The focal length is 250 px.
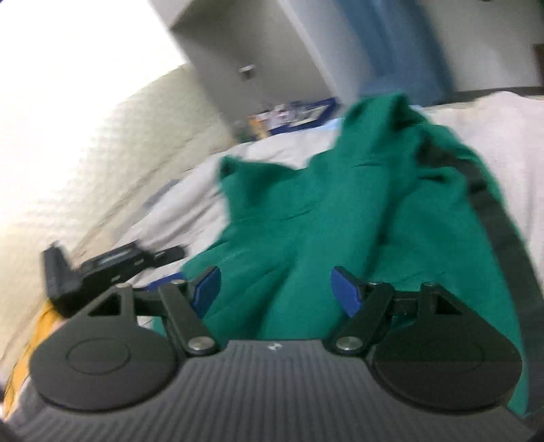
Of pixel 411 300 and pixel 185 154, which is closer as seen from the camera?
pixel 411 300

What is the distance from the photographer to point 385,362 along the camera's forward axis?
1.84 inches

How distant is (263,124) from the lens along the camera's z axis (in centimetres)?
128.7

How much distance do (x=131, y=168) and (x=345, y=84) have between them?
120.9 centimetres

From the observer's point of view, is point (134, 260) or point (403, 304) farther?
point (134, 260)

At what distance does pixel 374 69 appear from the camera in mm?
1622

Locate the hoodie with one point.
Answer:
(340, 204)

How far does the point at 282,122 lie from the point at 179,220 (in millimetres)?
847

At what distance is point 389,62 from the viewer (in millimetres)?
1531

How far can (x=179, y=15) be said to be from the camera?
0.89 m

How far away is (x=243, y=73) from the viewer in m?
1.33

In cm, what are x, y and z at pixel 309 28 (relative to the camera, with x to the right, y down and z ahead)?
(17.8, -97.4, 107.5)

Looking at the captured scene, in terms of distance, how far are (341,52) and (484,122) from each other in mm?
1311

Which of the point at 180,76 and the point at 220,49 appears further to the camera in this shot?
the point at 220,49

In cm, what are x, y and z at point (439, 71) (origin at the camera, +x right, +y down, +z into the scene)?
(109.9, -93.9, 123.5)

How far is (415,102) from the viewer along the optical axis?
3.599ft

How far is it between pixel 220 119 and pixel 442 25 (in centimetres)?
173.9

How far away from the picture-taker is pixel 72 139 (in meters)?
0.74
